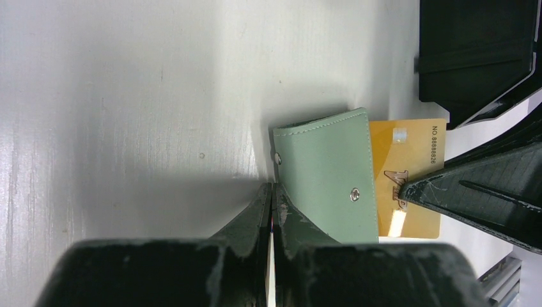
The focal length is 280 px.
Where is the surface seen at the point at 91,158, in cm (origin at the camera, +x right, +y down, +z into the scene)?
(-6.8, 0.1, 10.1)

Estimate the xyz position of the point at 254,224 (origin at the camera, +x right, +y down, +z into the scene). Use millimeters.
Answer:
(-7, 22, 89)

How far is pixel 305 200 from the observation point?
14.7 centimetres

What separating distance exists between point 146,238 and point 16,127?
59 millimetres

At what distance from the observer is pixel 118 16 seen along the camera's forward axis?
10.4 cm

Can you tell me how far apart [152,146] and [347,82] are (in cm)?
13.3

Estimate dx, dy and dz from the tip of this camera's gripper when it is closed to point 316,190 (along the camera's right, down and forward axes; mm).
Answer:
(24, 1, 1)

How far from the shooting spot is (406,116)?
0.794 feet

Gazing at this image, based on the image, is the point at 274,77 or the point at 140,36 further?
the point at 274,77

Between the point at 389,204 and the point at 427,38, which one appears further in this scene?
the point at 427,38

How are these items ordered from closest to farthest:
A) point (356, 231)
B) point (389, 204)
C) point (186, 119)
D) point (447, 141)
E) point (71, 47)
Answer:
1. point (71, 47)
2. point (186, 119)
3. point (356, 231)
4. point (389, 204)
5. point (447, 141)

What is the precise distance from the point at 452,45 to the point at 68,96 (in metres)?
0.258

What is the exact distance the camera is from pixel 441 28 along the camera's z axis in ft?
0.745

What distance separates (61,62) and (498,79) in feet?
0.846

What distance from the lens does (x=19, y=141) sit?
89 millimetres

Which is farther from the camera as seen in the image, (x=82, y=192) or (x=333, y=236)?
(x=333, y=236)

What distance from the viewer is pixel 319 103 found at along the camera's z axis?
17.3 cm

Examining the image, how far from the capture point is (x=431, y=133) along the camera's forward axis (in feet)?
0.582

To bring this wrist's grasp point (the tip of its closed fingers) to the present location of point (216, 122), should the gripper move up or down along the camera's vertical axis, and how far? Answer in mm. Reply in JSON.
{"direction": "up", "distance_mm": 34}

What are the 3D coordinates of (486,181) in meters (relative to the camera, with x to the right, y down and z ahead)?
(0.130, 0.017, 0.169)

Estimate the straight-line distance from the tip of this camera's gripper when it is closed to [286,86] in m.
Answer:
0.058

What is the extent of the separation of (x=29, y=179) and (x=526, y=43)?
0.903 feet

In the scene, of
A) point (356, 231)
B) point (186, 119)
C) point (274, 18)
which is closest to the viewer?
point (186, 119)

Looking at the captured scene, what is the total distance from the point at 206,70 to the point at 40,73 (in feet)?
0.195

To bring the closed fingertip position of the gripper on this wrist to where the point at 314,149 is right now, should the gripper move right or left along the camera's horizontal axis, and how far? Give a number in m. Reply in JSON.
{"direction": "right", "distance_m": 0.023}

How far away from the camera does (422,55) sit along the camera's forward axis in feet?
0.798

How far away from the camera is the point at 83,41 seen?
98 millimetres
